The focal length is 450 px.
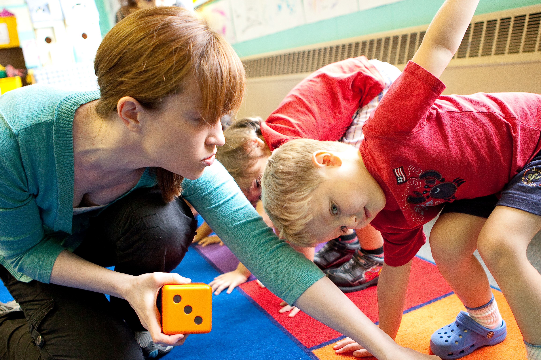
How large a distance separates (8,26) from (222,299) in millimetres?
2188

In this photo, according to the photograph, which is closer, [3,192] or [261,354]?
[3,192]

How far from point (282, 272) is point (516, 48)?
1031 mm

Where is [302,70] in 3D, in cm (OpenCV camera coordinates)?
(15, -53, 219)

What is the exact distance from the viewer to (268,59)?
2.51 m

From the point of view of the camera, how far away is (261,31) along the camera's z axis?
2.64 m

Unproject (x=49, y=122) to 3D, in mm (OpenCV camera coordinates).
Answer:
(-339, -88, 695)

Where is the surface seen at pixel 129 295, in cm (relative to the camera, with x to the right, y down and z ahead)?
(-21, 17, 67)

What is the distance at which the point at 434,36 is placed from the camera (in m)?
0.64

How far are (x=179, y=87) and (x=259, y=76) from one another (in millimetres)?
2044

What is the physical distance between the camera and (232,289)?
3.86 ft

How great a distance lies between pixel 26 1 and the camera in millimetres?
2219

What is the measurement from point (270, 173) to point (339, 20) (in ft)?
4.83

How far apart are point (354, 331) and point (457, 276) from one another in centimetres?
22

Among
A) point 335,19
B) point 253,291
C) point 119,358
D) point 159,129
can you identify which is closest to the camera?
point 159,129

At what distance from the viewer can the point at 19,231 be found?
28.8 inches

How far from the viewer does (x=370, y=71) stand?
117cm

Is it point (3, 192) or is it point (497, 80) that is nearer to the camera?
point (3, 192)

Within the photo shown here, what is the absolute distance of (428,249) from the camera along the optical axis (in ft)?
4.20

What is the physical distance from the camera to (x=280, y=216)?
29.2 inches

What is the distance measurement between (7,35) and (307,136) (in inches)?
86.7

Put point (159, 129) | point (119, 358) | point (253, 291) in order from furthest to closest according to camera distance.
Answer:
point (253, 291), point (119, 358), point (159, 129)

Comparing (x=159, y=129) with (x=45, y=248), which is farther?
(x=45, y=248)
